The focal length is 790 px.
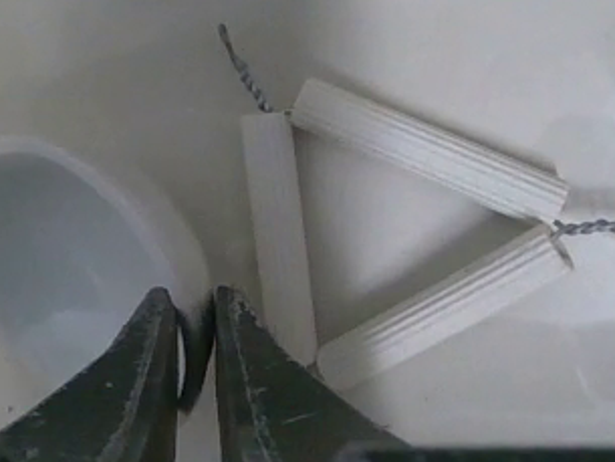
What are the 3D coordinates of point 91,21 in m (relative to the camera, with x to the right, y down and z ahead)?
(-0.048, -0.047, 0.171)

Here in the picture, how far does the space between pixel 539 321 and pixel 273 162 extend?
0.207 feet

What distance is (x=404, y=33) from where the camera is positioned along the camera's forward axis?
0.527 ft

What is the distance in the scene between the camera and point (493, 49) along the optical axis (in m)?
0.159

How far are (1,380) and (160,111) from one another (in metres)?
0.082

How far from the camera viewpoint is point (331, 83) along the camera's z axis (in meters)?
0.165

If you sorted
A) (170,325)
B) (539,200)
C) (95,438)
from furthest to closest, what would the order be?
1. (539,200)
2. (170,325)
3. (95,438)

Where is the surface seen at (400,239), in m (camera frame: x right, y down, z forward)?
(0.019, 0.002, 0.168)

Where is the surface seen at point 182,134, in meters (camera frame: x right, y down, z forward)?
(-0.028, -0.021, 0.173)

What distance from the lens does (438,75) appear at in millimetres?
161

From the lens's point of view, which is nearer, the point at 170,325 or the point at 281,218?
the point at 170,325

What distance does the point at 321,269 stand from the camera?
17.2cm

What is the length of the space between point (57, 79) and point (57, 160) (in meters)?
0.022

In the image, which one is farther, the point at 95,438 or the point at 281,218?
the point at 281,218

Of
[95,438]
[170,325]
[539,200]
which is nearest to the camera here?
[95,438]

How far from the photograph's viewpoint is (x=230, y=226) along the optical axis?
17.5 cm

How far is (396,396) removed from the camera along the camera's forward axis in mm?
176

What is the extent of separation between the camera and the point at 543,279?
16.0cm

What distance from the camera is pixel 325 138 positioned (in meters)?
0.167

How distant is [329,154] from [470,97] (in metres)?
0.030

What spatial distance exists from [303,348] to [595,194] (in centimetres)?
6.6

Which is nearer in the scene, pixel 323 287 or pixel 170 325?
pixel 170 325

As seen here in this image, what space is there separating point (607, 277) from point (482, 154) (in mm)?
35
